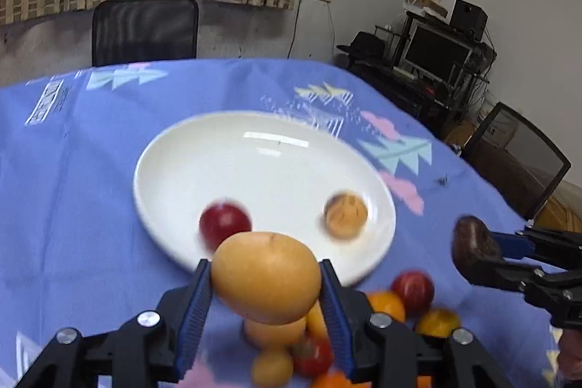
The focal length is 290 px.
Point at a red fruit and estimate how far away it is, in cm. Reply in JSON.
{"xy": [225, 223], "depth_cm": 20.5}
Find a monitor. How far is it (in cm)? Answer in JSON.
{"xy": [436, 49], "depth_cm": 133.8}
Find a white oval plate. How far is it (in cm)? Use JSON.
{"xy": [264, 158], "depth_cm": 34.4}
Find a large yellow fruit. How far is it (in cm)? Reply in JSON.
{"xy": [266, 279], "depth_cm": 10.1}
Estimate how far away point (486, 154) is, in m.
1.103
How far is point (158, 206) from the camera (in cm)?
24.0
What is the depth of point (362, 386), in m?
0.136
